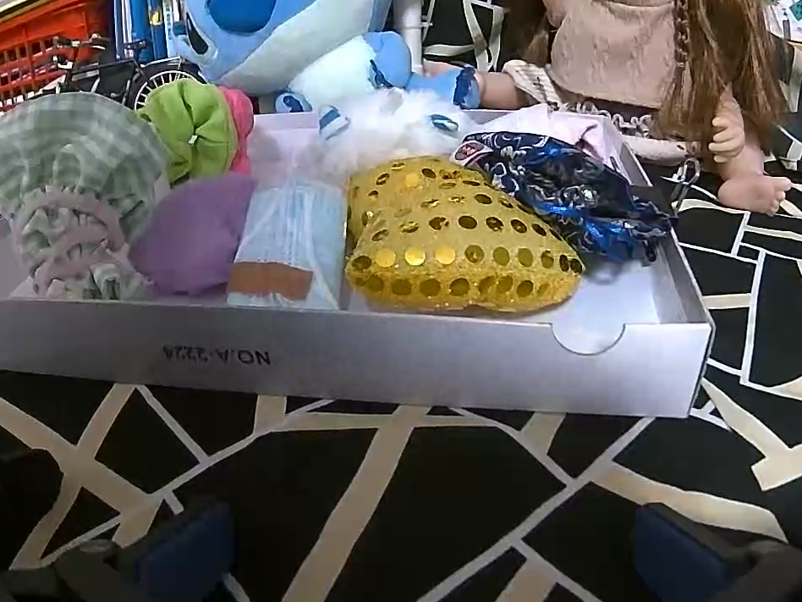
**Would shifting the doll to the left, in the camera's view, reduce its clearance from the gold sequin heart?**
Yes

**If I want to set a napkin beside the purple pouch near x=191, y=241 on the side away from the gold sequin heart, which side of the purple pouch near x=191, y=241 is that in the image, left or right?**
Left

**Which sideways nudge to the green checked pouch near x=65, y=175 is the risky one with the doll nearby, left or right from the camera's view?**
Right

**Suppose a laser rangefinder on the camera measures both. Which reflection returns sooner, the purple pouch near x=191, y=241 or the doll?**
The purple pouch

**Which direction, right or left, would you tug the purple pouch near x=191, y=241 to get it farther from the middle of the image?**
Left

**Should the camera pan right to bring the green checked pouch near x=65, y=175 to the centre of the shot?**
No

